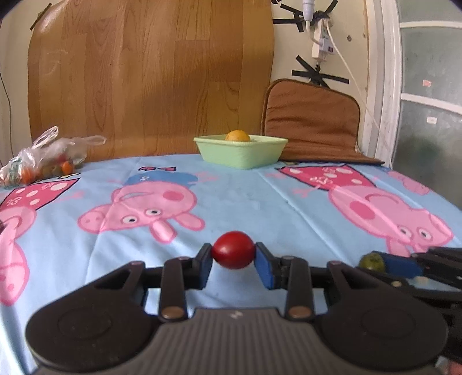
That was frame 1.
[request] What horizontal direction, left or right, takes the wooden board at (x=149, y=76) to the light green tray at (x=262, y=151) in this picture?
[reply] Right
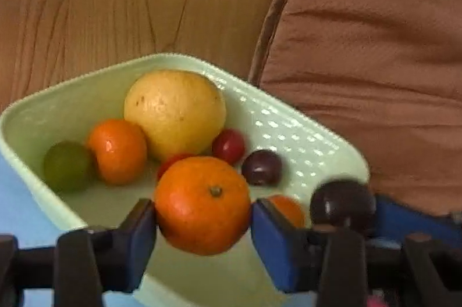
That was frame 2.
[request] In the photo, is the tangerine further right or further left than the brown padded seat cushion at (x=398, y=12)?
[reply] Left
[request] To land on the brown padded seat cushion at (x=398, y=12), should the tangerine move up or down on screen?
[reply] Up
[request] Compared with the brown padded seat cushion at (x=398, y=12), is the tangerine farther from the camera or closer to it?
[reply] Closer
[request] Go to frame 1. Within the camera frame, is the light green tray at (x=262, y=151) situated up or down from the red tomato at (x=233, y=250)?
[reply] Up
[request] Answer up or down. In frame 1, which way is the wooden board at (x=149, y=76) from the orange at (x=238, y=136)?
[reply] Up
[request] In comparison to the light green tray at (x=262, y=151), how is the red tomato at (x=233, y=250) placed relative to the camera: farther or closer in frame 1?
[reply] Closer
